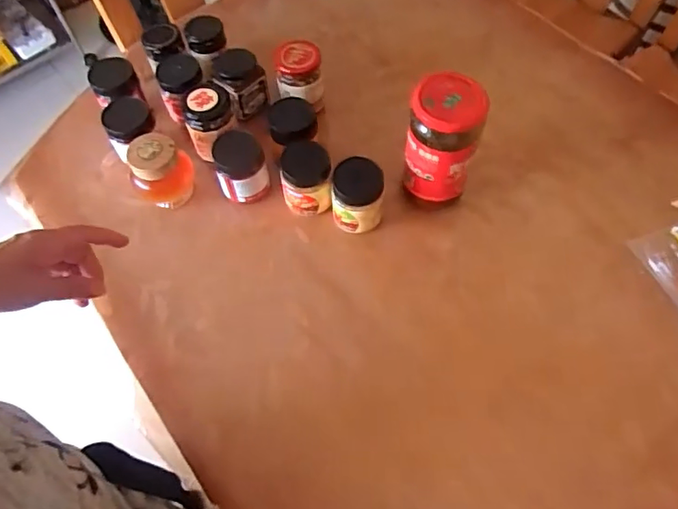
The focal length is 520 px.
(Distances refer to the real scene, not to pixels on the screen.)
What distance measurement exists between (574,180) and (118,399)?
2.117ft

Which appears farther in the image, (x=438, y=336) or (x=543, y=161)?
(x=543, y=161)

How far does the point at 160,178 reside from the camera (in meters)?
0.656

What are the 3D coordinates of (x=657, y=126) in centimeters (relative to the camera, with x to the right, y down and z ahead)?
(44.9, -18.0, 73.2)

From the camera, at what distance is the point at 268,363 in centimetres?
60.9

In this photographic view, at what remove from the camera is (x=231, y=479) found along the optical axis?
1.884ft

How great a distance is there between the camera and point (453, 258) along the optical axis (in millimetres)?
665

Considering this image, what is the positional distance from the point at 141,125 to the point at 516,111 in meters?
0.549

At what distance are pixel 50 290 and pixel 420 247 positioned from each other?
16.48 inches

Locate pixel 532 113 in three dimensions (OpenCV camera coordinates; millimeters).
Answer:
(296, -215, 794)

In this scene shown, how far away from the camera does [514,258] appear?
663mm

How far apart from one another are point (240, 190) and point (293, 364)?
239 millimetres

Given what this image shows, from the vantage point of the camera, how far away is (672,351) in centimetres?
60.0

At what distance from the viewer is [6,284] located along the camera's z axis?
0.435 meters

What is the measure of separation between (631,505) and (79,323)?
2.113 ft

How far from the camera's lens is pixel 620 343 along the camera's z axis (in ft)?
1.987

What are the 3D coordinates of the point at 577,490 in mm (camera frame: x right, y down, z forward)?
(248, 244, 552)

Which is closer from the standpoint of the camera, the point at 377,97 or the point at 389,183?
the point at 389,183

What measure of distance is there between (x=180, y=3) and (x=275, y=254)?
1.890 feet

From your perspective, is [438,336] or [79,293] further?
[438,336]

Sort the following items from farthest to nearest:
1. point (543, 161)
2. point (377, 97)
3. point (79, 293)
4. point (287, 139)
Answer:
point (377, 97) → point (543, 161) → point (287, 139) → point (79, 293)

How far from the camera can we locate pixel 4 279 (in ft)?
1.423

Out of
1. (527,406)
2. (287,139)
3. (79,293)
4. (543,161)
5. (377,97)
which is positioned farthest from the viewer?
(377,97)
